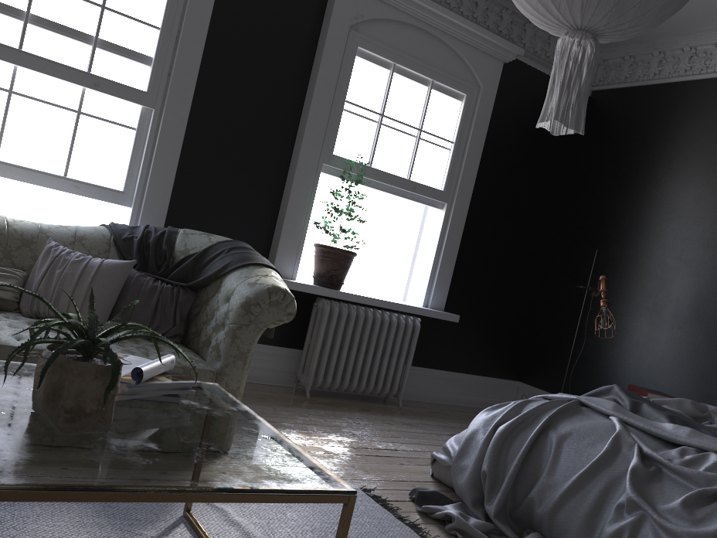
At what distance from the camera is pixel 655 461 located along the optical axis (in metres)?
3.14

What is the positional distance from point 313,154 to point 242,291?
2.01m

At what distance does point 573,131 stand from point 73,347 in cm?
201

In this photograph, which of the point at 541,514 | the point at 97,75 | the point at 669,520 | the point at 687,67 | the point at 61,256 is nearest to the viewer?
the point at 669,520

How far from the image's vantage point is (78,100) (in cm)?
471

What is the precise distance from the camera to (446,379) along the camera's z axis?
6798mm

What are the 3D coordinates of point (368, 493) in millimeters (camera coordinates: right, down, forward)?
(55, 1187, 3585)

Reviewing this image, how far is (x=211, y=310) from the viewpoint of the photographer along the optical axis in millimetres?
4098

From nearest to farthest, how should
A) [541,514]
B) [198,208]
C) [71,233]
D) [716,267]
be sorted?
[541,514], [71,233], [198,208], [716,267]

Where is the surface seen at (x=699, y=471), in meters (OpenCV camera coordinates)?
(1.47, 0.87, 2.94)

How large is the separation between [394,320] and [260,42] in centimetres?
251

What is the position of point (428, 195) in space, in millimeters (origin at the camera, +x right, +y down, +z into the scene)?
(637, -671, 6272)

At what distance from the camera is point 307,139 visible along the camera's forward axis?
5.53 m

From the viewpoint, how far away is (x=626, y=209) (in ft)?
22.0

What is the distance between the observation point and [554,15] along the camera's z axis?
8.70 ft

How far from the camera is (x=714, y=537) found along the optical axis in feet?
8.76

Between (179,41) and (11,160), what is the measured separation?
1410 millimetres

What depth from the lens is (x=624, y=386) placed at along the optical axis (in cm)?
633

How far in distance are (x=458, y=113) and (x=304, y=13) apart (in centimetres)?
170

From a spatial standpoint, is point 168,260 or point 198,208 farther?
point 198,208

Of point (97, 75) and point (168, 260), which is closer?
point (168, 260)

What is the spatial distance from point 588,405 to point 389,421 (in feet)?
6.49

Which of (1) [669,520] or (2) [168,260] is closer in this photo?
(1) [669,520]
